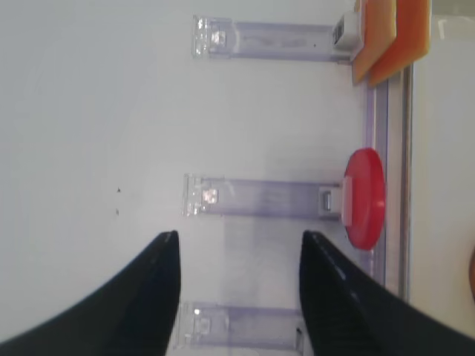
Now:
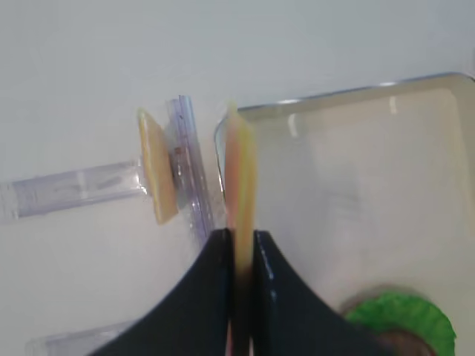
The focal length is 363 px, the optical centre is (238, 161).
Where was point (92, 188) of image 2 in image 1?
[277, 44]
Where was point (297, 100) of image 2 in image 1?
out of view
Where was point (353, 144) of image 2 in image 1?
out of view
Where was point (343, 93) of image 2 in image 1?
out of view
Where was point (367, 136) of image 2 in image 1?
out of view
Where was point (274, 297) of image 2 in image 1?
on the gripper
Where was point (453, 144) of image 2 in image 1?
out of view
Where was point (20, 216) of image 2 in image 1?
[207, 54]
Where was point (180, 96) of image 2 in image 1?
out of view
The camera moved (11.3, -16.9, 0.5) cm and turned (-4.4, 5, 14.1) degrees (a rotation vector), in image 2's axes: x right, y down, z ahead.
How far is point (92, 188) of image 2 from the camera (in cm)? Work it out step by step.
Same point in image 1: (277, 44)
Lens distortion: small
Without the rotation = (277, 44) rotated by (4.4, -5, -14.1) degrees = (212, 11)
Shift in y = 11 - 188 = -177 px
Pixels from centre = 11 - 161 = -150 px
Depth = (focal length * move down - pixels from centre * move ahead) / shift = (363 * (-16.9) - (-150) * 0.5) / (-177) = (-6134.7 - (-75)) / (-177) = -6059.7 / (-177) = 34.2 cm
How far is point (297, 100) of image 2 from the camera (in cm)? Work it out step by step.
Same point in image 1: out of view, so can't triangulate
Estimated depth ~ 35.0 cm
